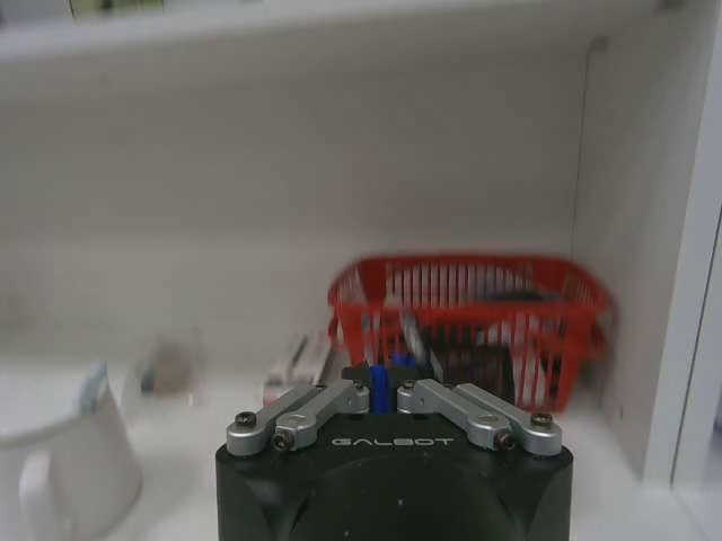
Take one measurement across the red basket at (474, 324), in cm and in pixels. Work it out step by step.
Actual size ≈ 23.0 cm
Endpoints: (332, 307), (602, 341)
Apparent size = √((602 − 332)² + (341 − 307)²) = 272 px
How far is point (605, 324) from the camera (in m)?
0.387
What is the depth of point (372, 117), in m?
0.492
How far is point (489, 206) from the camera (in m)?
0.497
